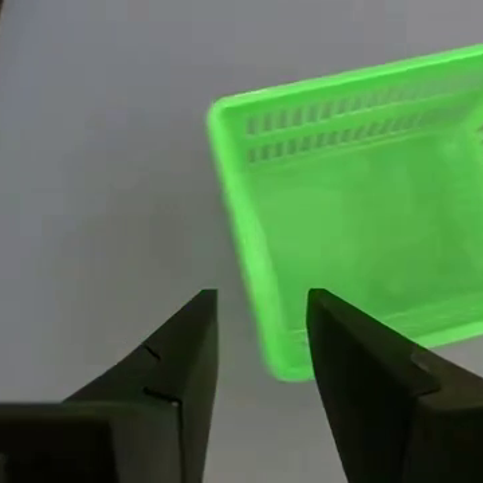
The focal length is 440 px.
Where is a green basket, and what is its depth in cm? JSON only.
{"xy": [427, 196], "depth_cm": 22.4}
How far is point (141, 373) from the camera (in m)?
0.064
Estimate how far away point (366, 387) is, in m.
0.074
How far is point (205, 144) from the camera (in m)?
0.231
